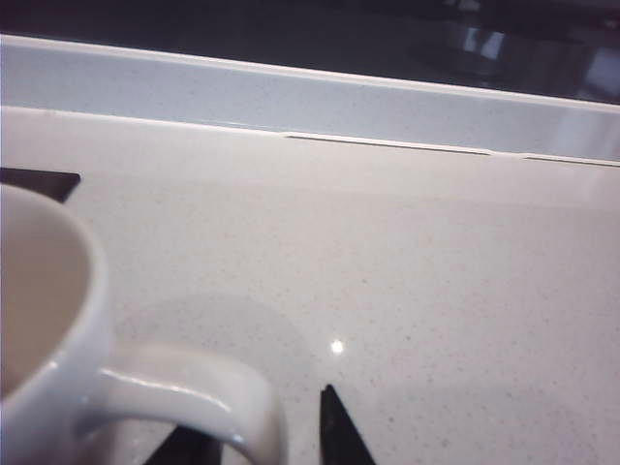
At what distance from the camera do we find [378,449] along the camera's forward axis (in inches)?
6.31

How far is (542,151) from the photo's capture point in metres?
0.43

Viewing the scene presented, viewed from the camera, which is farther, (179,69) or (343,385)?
(179,69)

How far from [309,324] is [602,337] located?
0.500 ft

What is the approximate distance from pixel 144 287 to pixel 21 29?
27.8 cm

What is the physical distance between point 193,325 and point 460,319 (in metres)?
0.13

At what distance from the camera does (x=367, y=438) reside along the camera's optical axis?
0.16m

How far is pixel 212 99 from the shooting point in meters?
0.37

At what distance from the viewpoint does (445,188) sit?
352 mm

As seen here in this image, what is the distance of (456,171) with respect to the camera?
0.38m

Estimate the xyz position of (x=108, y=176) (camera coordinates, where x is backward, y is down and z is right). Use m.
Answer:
(-0.296, -0.036, -0.139)

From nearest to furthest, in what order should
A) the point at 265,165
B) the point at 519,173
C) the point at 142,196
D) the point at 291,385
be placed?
1. the point at 291,385
2. the point at 142,196
3. the point at 265,165
4. the point at 519,173

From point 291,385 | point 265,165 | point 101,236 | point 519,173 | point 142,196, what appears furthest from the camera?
point 519,173

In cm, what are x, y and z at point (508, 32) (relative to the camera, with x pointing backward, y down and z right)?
(-39.1, -17.5, 17.0)

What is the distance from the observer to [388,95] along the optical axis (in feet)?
1.27

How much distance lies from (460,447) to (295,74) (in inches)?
12.18

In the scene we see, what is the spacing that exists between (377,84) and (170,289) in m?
0.26

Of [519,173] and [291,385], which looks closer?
[291,385]

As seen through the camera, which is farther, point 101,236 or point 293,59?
point 293,59

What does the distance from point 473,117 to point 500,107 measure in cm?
2.5

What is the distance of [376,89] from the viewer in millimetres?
384

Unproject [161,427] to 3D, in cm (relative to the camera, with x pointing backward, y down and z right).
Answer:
(-15.5, 6.9, -5.4)

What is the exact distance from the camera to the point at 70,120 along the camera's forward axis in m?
0.36
